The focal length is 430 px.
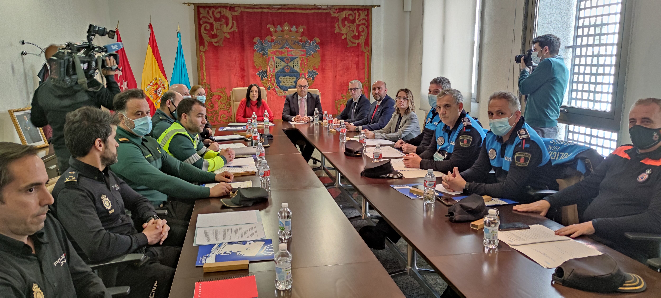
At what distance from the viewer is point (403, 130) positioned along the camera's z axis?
4.55 m

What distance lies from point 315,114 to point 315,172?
0.87 m

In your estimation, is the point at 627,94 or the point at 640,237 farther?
the point at 627,94

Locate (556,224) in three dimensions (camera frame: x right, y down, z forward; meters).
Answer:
(1.01, 0.33, 1.90)

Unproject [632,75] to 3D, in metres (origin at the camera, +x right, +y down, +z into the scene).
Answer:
(2.35, -0.57, 3.31)

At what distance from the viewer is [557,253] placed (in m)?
1.58

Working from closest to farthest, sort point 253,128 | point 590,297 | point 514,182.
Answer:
point 590,297 → point 514,182 → point 253,128

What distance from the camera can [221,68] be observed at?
7.41 metres

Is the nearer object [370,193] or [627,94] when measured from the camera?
[370,193]

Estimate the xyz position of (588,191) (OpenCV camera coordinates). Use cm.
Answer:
(137, 22, 226)

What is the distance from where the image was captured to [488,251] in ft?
5.30

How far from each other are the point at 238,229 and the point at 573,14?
155 inches

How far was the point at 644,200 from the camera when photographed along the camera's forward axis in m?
2.01

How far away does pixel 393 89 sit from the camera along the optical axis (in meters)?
8.05

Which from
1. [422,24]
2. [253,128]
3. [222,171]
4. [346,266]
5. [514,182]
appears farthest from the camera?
[422,24]

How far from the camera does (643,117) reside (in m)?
2.06

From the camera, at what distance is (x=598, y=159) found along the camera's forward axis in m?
2.41

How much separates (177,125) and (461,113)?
2.07m

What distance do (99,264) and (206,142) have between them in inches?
98.6

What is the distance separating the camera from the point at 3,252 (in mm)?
1147

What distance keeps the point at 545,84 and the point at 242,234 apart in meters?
3.15

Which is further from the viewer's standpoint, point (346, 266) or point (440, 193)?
point (440, 193)

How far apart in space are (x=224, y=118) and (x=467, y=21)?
4359 millimetres
